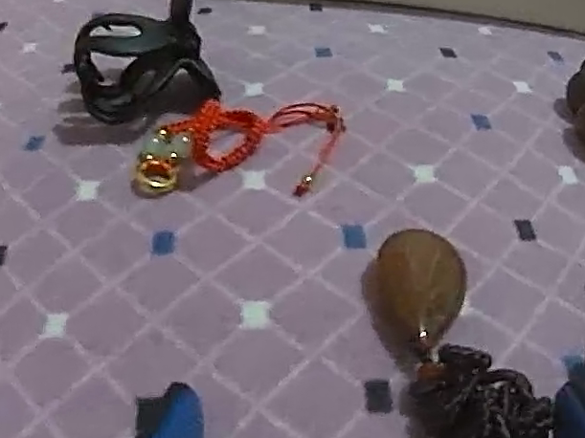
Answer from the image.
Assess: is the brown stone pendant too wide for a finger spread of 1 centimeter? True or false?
true
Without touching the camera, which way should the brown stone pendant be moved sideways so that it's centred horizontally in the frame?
left
